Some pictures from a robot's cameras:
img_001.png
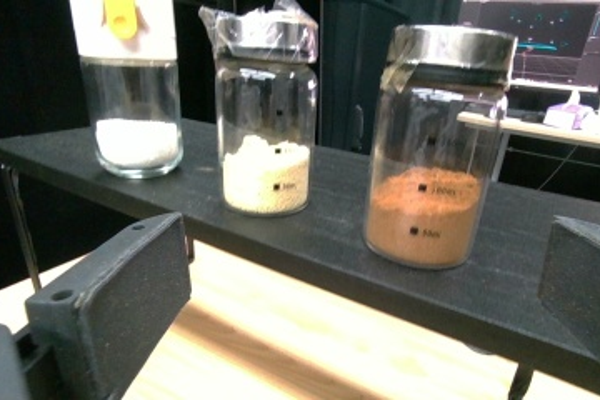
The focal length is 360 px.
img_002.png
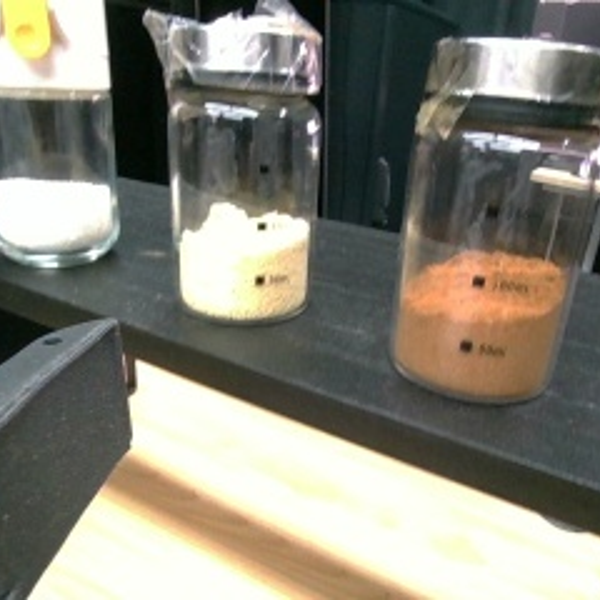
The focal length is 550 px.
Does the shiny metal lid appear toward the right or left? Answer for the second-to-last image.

right

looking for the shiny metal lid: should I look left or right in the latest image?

right

